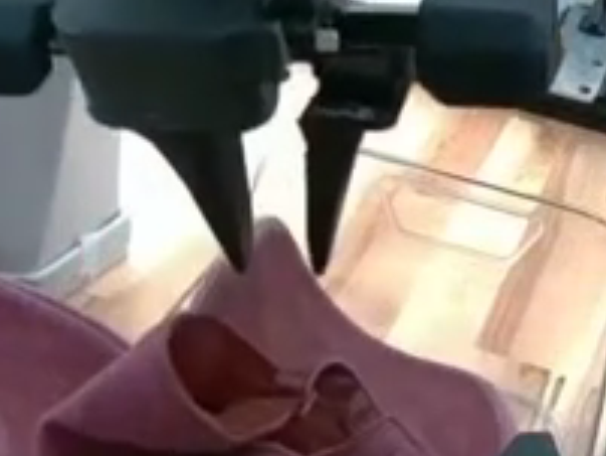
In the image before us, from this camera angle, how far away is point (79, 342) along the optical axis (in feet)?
1.454

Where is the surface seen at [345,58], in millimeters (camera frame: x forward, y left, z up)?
(314, -14, 52)

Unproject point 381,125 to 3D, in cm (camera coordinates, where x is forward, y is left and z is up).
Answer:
(32.1, -2.6, 3.3)

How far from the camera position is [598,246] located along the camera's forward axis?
0.614m

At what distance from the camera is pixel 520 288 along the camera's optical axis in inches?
22.47

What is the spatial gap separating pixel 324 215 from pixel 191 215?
0.269 meters

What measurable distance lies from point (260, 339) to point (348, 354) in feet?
0.184

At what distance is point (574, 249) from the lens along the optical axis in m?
0.609

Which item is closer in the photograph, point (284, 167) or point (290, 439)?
point (290, 439)

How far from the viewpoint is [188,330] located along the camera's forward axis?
352 mm

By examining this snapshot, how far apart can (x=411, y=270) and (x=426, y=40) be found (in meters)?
0.297

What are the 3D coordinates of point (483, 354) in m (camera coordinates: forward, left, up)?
(0.519, -0.097, -0.068)

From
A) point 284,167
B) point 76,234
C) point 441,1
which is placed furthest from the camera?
point 284,167

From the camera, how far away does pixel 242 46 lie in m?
0.243

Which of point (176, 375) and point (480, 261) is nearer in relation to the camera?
point (176, 375)

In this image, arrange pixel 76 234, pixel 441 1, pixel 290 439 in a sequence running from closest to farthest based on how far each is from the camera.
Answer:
pixel 441 1, pixel 290 439, pixel 76 234

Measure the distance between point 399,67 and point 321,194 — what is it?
0.053 meters

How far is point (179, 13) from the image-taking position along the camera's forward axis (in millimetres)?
248

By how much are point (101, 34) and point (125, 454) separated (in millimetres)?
153

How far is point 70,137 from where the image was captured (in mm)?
482

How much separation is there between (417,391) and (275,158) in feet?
0.832

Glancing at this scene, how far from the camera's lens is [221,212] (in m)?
0.356
